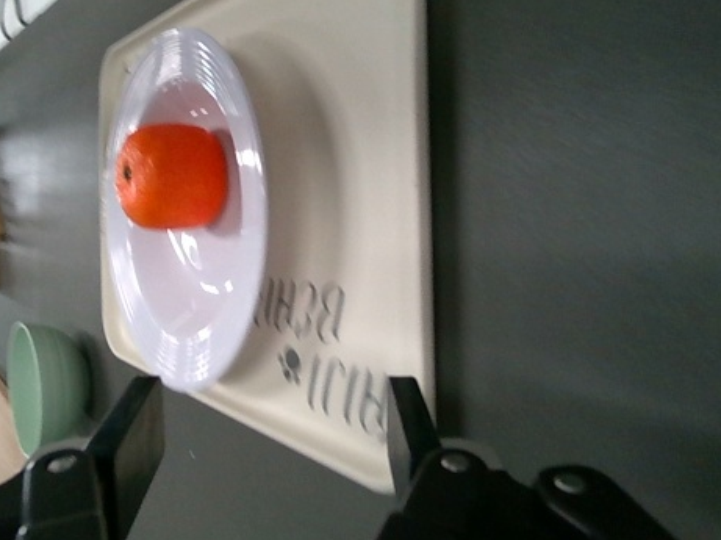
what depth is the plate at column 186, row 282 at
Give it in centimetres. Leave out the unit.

42.7

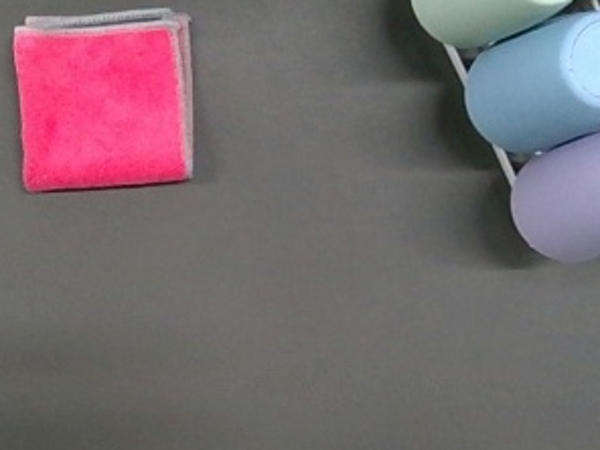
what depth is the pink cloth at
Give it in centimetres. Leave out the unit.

54.7

